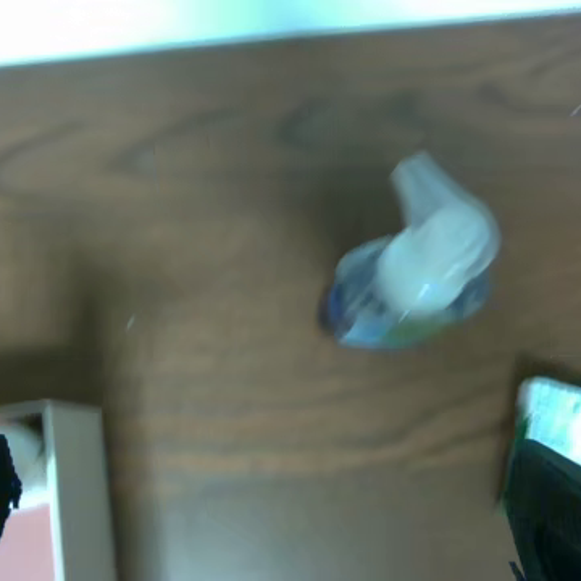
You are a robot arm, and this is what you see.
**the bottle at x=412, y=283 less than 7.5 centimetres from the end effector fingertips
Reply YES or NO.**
NO

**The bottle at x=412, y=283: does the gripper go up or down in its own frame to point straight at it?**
down

